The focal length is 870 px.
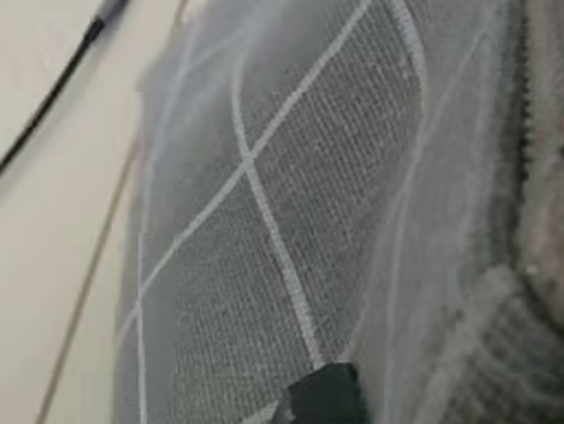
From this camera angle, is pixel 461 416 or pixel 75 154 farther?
pixel 75 154

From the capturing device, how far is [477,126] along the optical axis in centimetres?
7.1

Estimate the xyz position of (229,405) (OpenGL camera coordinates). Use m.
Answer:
(-0.007, -0.026, -0.114)

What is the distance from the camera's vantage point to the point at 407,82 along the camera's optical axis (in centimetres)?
11.0

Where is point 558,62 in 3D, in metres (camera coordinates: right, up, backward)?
(0.023, 0.012, -0.073)

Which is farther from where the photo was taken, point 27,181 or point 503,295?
point 27,181

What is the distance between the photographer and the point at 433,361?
0.06 m

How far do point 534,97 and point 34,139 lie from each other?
0.32m

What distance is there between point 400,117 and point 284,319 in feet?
0.10

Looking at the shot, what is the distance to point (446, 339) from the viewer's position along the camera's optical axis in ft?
0.20

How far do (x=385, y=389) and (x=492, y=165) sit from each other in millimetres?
20

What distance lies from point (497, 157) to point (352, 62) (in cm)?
6.0

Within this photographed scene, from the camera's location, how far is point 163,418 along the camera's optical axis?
128mm

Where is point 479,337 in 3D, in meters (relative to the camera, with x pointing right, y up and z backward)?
(0.013, -0.008, -0.057)

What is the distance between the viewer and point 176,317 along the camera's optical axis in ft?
0.45

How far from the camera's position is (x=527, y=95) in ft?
0.23

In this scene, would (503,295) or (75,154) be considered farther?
(75,154)

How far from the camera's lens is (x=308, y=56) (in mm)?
134

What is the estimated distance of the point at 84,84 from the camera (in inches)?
13.96

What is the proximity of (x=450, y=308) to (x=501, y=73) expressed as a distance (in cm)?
2.4
